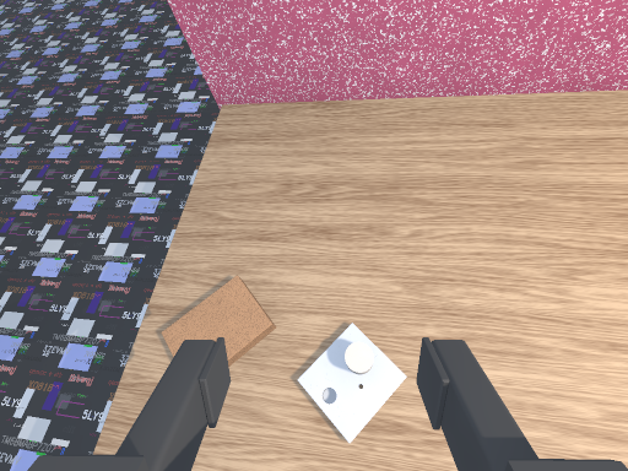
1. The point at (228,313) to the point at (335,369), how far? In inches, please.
6.6in
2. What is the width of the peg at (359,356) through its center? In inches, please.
1.4in
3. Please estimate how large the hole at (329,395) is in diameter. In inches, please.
0.7in
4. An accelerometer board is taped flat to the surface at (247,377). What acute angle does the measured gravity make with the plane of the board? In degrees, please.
90 deg
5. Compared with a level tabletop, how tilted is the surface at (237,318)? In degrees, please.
0 deg
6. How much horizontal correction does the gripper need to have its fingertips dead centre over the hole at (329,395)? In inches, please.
1.1in
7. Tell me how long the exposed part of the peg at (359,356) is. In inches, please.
1.2in
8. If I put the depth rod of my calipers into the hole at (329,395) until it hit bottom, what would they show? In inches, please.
0.5in
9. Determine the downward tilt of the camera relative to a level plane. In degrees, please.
61 deg
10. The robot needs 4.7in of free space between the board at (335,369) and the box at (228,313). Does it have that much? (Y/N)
N
